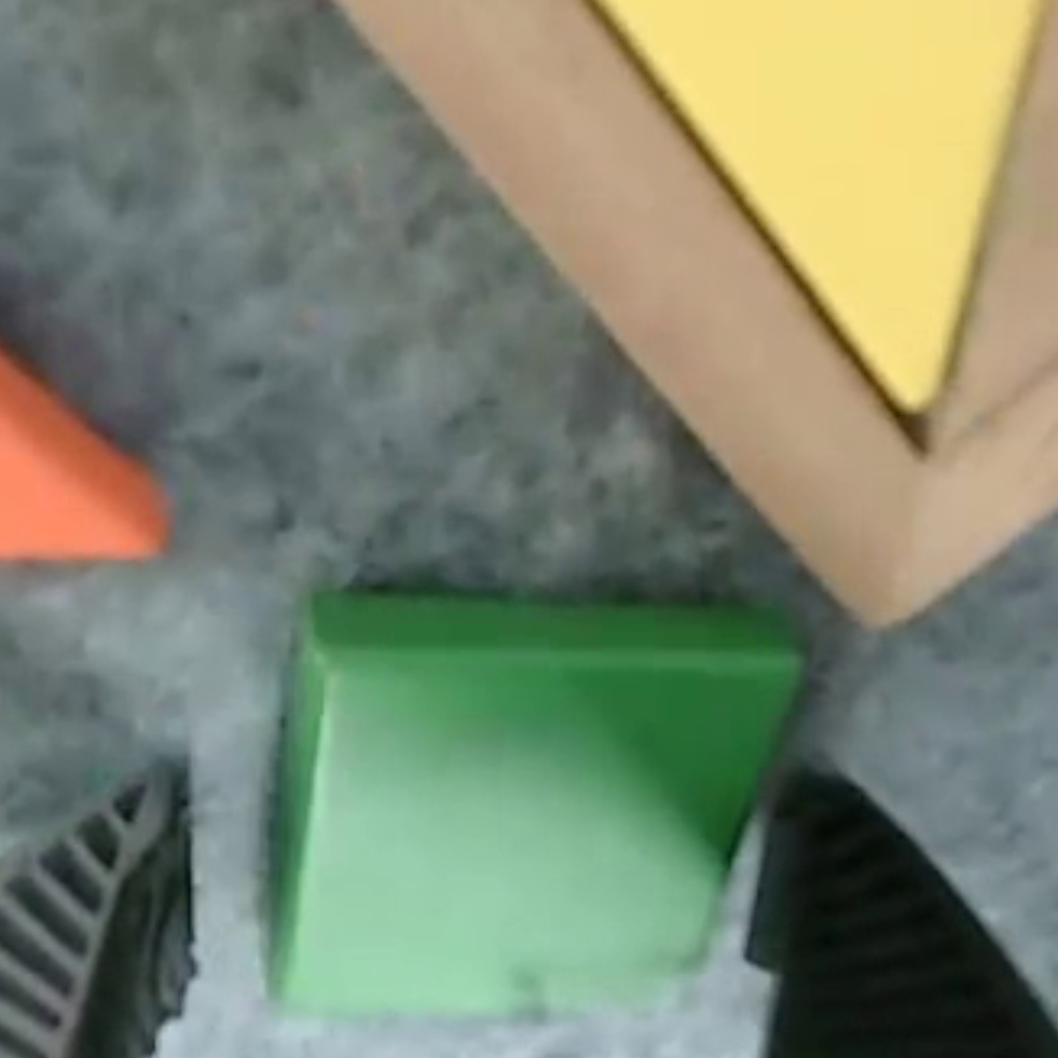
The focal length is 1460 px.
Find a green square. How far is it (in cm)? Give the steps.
Position in the image: (519, 787)
Opposite edges: (280, 801), (743, 820)
Span in the image = √((743 - 280)² + (820 - 801)²) = 463 px
Physical span ≈ 3.5 cm
Distance = focal length · physical span / span in the image = 1460 · 3.5 / 463 = 11.0 cm
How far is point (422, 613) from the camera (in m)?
0.104
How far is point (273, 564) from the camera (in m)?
0.105
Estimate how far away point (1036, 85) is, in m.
0.086
